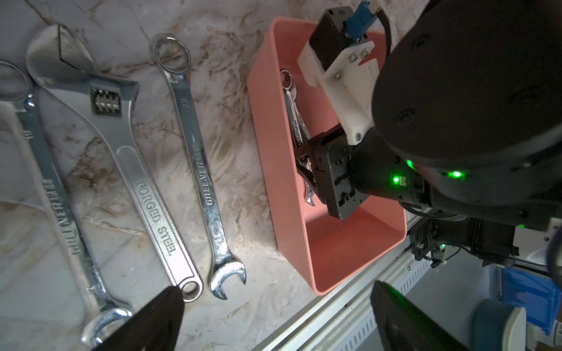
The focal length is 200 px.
Please tell me the depth of the salmon-pink storage box seen at [328, 246] as seen from the camera. Use a full sentence.

From the viewpoint of this photo, the salmon-pink storage box seen at [328, 246] is 26 cm away.

The long wrench seen at [106, 311] closer than 30 cm to the fingertips?

yes

how far left-right is the salmon-pink storage box seen at [328, 246] relative to the hand
Use a full sentence.

Centering the tool tip on the salmon-pink storage box seen at [328, 246] calls for a sideways translation of 7 cm to the right.

